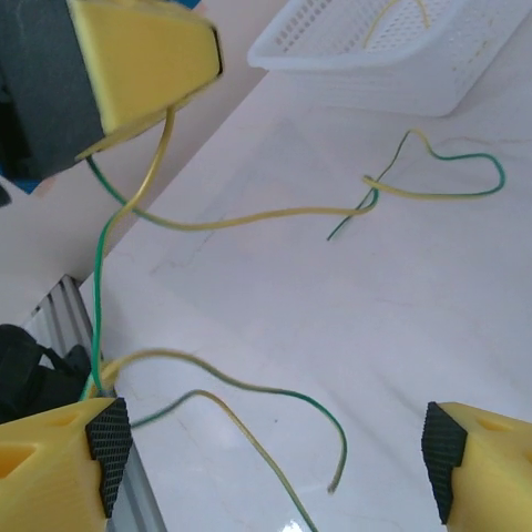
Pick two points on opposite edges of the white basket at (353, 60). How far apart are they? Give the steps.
Actual span ≈ 24.6 cm
Edge pixels: (248, 58), (493, 58)
Span in the image = 493 − 248 = 245 px
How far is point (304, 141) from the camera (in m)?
0.527
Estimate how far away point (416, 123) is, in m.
0.425
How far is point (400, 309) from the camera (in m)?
0.325
